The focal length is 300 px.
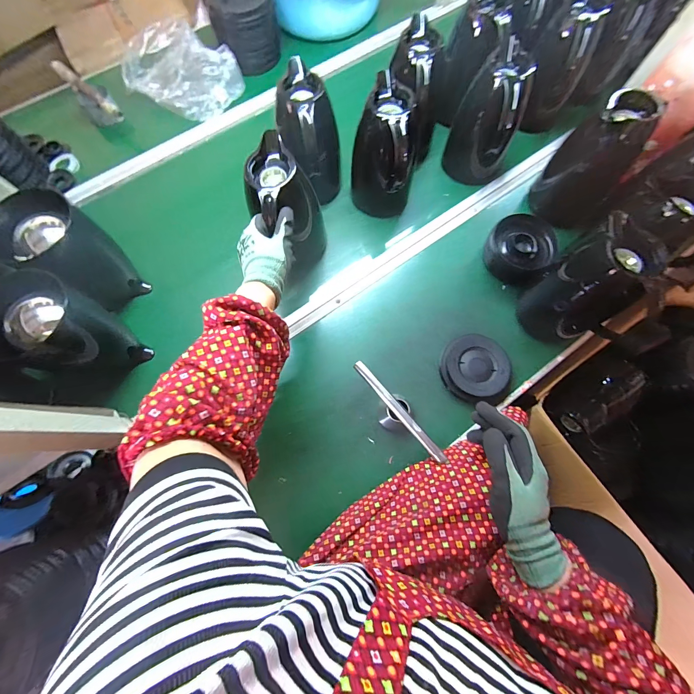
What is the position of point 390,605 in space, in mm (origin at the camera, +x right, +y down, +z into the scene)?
(33, 198, 231)

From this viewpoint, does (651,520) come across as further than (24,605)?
Yes

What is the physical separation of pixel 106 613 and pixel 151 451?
125 mm

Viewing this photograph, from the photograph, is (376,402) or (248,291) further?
(376,402)

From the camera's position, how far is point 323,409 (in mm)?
549

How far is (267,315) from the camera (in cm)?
37.3

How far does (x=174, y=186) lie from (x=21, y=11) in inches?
40.14

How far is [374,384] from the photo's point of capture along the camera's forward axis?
48.7 cm

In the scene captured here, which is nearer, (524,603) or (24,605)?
(524,603)

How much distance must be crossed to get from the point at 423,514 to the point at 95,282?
2.128 feet

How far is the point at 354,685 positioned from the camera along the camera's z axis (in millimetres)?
169

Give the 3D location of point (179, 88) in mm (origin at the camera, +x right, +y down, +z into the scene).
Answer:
(-415, -640, 746)

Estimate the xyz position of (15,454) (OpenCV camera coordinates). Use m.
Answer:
(-0.430, 0.139, 0.391)

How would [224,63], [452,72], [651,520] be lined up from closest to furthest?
[651,520] → [452,72] → [224,63]

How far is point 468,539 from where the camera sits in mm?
366

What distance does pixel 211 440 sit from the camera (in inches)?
11.33

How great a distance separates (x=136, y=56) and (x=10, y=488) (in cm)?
95.9

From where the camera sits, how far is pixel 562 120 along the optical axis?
71.7 centimetres

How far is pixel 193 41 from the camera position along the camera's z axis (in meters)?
0.730

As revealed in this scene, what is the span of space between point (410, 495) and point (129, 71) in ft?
3.682

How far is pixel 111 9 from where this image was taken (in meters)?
1.042

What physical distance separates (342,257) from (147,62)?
0.726 meters

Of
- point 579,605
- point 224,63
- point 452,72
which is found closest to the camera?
point 579,605
